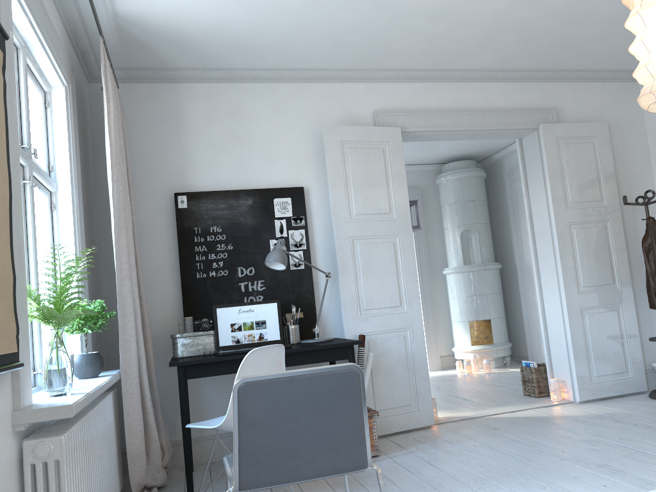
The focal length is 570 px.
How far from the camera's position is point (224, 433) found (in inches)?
158

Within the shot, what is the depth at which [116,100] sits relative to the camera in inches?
140

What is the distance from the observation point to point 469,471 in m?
3.14

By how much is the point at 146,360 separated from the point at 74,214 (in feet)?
3.48

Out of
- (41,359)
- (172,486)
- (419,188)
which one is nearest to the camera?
(41,359)

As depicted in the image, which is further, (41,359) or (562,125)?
(562,125)

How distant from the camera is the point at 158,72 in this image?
162 inches

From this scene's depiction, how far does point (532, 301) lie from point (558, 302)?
2.45m

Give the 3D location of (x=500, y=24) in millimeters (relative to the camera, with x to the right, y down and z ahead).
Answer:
(1201, -1618, 3966)

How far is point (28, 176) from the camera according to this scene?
8.42 feet

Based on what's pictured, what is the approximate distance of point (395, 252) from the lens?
4371mm

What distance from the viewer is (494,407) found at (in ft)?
15.8

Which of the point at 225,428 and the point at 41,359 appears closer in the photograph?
the point at 41,359

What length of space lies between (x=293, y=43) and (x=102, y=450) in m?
2.82

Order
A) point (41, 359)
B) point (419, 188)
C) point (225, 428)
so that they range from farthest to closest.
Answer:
point (419, 188) → point (225, 428) → point (41, 359)

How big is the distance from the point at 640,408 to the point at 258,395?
364 centimetres

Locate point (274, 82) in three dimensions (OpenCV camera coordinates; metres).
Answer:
(-0.41, -1.35, 4.39)

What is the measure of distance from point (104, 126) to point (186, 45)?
85cm

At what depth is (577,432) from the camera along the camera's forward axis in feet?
12.3

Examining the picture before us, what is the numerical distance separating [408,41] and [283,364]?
2511 millimetres

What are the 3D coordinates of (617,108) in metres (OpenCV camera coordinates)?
(2.61, -1.33, 5.13)

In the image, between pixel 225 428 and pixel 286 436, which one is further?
pixel 225 428

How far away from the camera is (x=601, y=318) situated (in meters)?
4.75
